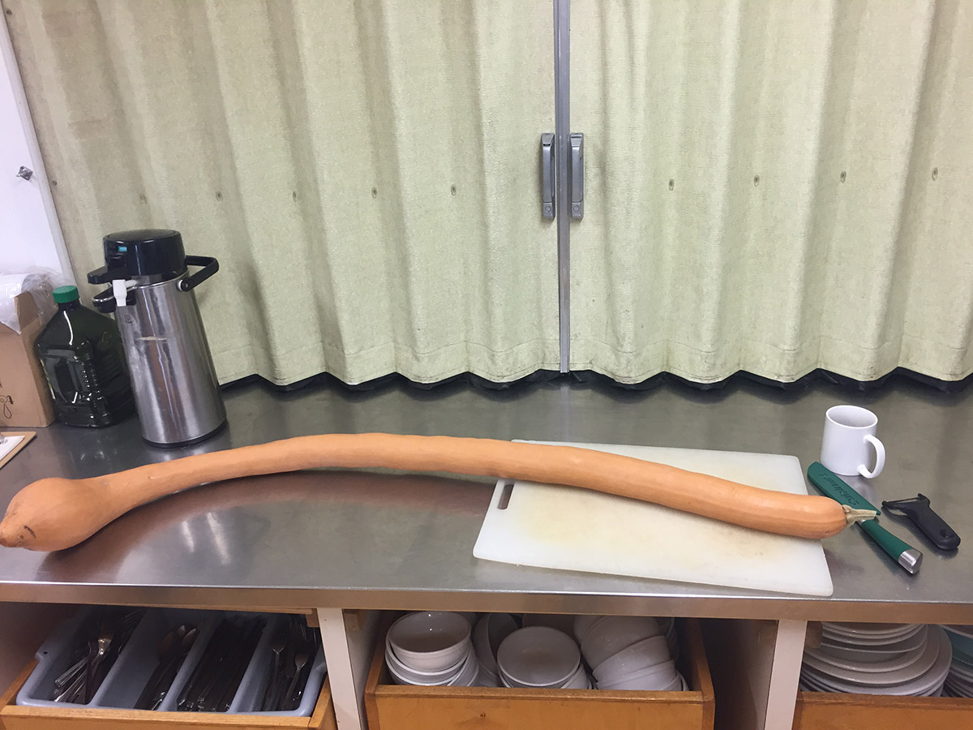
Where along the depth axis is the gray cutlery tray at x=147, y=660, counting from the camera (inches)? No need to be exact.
Roughly 61 inches.

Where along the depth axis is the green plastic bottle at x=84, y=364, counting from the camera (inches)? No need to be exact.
Roughly 64 inches.

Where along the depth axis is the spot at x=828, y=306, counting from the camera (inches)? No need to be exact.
Roughly 65 inches.

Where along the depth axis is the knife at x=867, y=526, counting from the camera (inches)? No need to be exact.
Roughly 53 inches.

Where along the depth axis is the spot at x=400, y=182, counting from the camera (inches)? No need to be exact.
Roughly 63 inches.

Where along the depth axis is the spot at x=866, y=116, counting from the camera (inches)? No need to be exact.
Roughly 60 inches.

